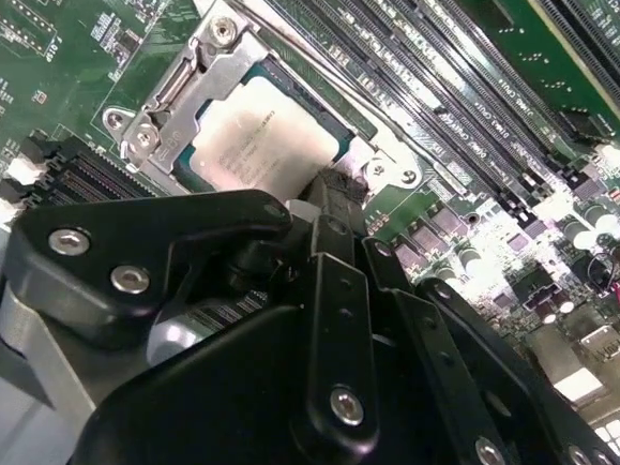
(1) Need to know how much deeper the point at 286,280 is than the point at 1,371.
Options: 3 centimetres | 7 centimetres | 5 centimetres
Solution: 3 centimetres
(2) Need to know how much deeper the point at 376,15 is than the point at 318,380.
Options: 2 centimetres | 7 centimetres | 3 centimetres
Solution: 7 centimetres
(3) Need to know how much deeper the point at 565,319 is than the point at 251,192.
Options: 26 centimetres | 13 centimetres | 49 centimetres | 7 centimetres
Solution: 7 centimetres
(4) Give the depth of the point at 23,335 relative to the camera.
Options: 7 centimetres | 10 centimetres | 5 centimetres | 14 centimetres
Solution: 7 centimetres
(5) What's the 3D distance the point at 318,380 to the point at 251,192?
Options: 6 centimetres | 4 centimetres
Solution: 6 centimetres
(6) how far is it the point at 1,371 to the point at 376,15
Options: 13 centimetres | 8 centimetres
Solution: 13 centimetres
